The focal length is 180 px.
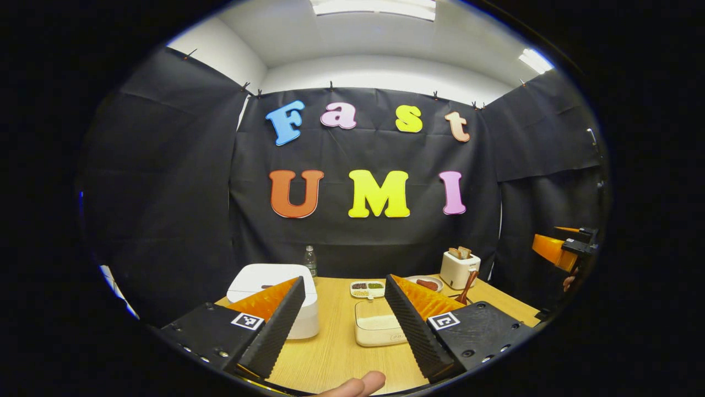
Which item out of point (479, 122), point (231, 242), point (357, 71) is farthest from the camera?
point (357, 71)

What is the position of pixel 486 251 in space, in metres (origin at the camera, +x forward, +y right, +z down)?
(0.782, 0.793, 0.336)

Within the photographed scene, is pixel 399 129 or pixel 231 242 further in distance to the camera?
pixel 399 129

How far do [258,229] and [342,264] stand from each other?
1.687 feet

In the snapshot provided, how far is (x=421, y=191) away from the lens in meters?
0.921

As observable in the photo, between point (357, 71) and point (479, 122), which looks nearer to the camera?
point (479, 122)

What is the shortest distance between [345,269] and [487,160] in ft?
3.786

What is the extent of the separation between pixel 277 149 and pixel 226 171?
342mm

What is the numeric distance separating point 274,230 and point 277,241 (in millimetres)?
71

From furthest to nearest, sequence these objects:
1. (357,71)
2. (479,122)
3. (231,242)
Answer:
(357,71)
(479,122)
(231,242)

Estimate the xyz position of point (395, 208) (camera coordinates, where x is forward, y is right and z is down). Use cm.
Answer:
(92.0, 23.1, 4.5)

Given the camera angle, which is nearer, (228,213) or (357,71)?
(228,213)

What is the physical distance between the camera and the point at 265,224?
2.862 ft

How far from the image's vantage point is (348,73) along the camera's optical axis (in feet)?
3.407

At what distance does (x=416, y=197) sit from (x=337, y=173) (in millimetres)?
458

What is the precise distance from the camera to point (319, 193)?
92.1 cm

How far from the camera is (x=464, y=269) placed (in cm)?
54.0

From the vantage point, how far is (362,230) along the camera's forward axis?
91.1 cm

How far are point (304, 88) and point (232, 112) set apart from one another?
552 millimetres

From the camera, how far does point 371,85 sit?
101.5 cm

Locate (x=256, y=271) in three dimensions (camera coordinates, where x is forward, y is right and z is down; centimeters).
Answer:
(46.1, -30.5, 25.3)

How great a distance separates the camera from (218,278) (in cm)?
65.4

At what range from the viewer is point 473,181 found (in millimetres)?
883
